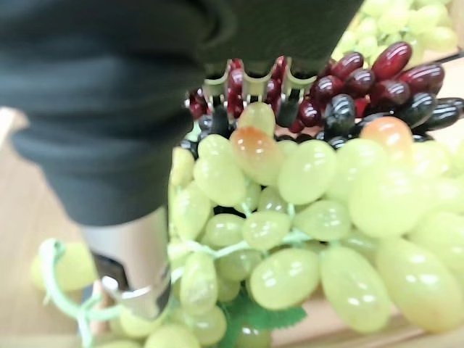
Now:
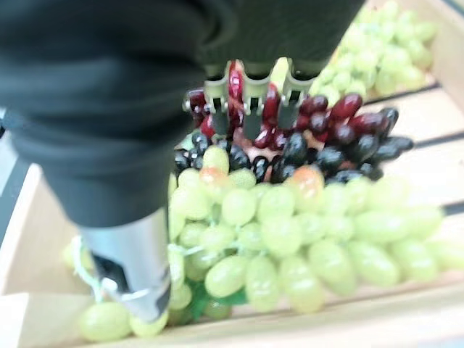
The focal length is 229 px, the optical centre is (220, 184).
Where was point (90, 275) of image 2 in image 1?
[73, 302]
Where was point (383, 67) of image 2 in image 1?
[409, 30]
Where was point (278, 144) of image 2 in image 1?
[309, 117]
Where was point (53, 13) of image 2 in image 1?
on the gripper
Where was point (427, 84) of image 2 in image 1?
[451, 53]
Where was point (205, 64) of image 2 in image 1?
on the gripper
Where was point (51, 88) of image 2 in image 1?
on the gripper
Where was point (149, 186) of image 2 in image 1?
on the gripper
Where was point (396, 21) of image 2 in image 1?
out of view
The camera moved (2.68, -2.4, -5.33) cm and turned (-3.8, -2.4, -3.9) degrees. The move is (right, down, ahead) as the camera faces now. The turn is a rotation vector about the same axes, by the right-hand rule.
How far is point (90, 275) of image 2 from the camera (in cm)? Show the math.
Match in image 1: (73, 302)
Lens distortion: small
Without the rotation = (73, 302) rotated by (3.8, 2.4, 3.9) degrees = (84, 271)
Parallax in x = 84 - 90 = -6 px, too small to triangulate
Estimated depth: about 15.6 cm
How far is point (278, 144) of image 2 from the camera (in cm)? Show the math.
Match in image 1: (309, 117)
Lens distortion: small
Without the rotation = (309, 117) rotated by (3.8, 2.4, 3.9) degrees = (327, 106)
Parallax in x = 327 - 278 = 49 px
Pixels from centre = 327 - 220 = 107 px
Depth = (focal length * move right - pixels from centre * move ahead) / parallax = (229 * 2.68 - 107 * (-5.33)) / 49 = (613.72 - (-570.31)) / 49 = 1184.03 / 49 = 24.2 cm
